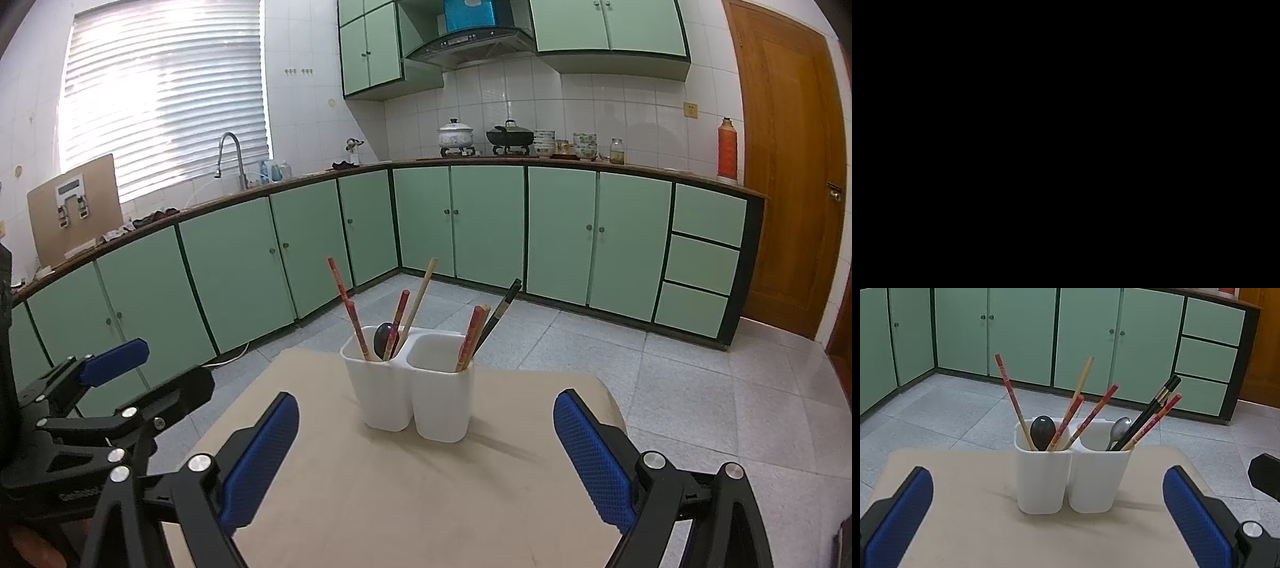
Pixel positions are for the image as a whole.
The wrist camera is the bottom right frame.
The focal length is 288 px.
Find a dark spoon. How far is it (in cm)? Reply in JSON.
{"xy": [1042, 431], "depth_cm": 38.7}
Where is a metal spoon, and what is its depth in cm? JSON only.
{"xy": [1119, 429], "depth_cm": 38.8}
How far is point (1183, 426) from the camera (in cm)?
162.0
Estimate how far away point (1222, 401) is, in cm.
156.6
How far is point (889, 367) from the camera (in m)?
1.618
